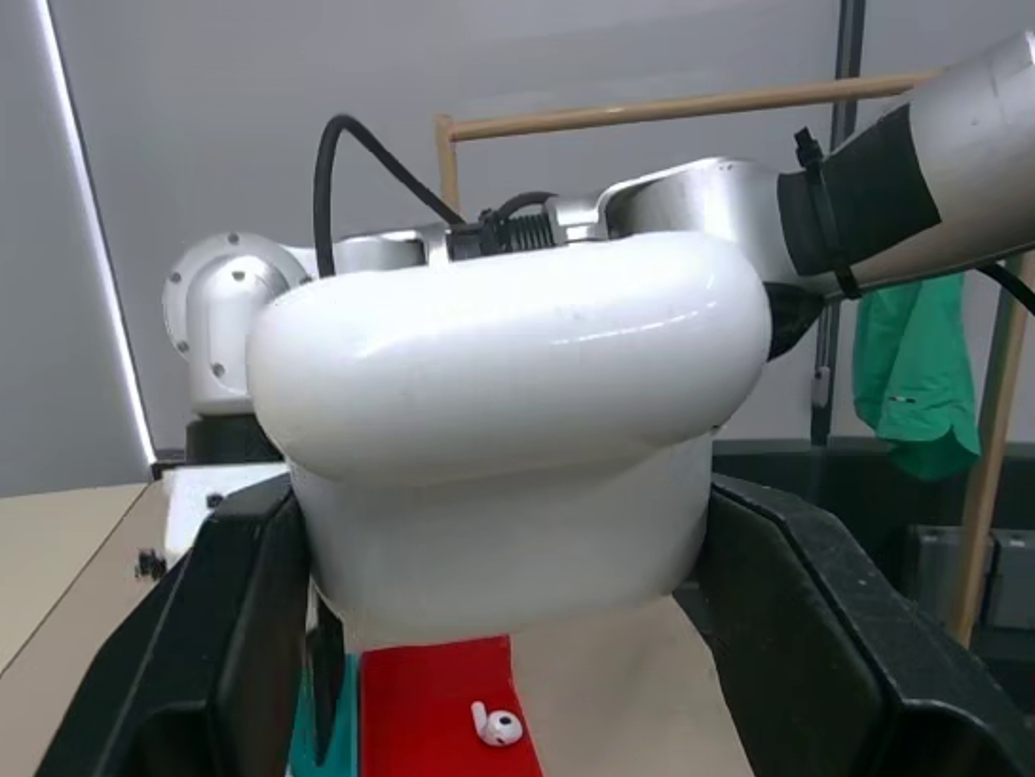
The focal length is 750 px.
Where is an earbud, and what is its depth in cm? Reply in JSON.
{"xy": [500, 730], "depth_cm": 31.5}
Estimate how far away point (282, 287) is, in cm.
30.5
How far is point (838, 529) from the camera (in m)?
0.08
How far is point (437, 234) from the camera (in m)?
0.31
